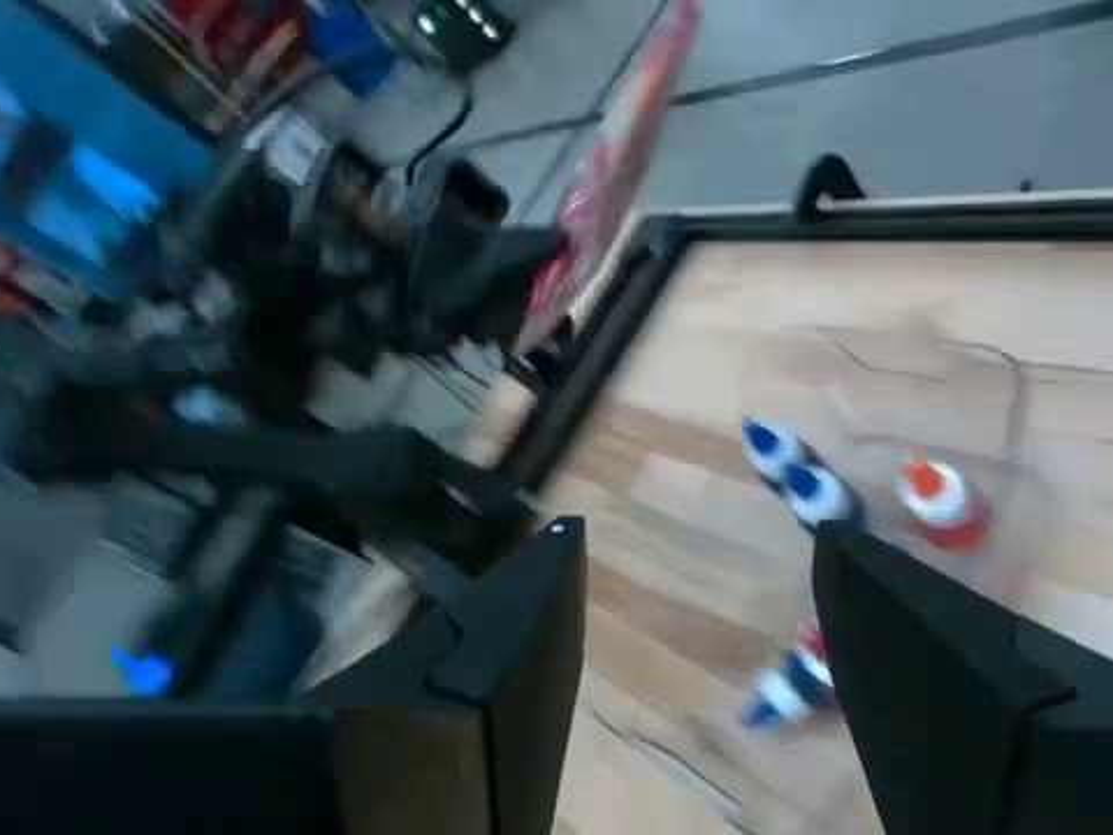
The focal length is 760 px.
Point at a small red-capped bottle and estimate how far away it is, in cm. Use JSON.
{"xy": [947, 506], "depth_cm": 35.0}
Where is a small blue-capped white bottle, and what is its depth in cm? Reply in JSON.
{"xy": [773, 448], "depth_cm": 42.9}
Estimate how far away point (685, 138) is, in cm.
277.0
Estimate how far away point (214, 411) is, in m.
0.585
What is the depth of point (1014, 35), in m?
1.948
